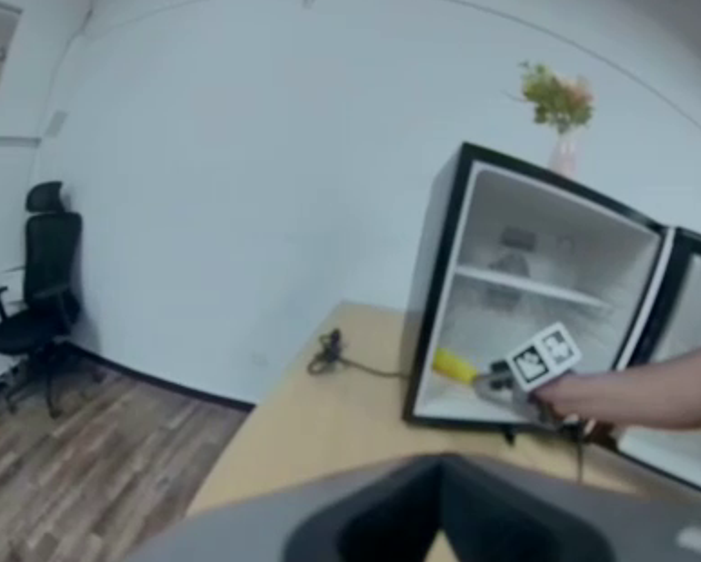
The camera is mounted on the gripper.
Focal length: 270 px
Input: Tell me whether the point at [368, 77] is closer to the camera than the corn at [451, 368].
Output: no
